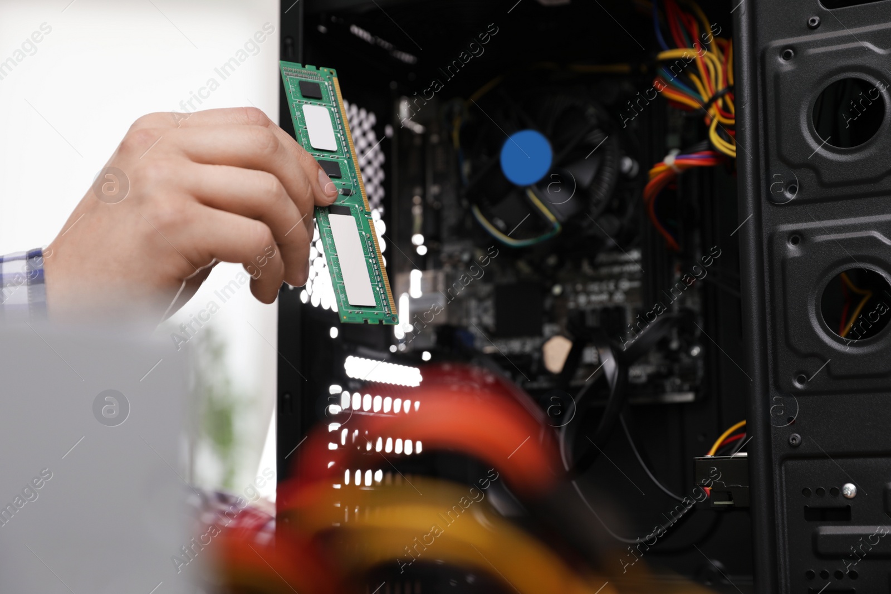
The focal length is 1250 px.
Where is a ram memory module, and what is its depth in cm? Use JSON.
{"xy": [350, 200], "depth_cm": 60.1}
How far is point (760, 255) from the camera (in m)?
0.549
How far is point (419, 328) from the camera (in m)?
0.792
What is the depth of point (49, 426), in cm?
35.6
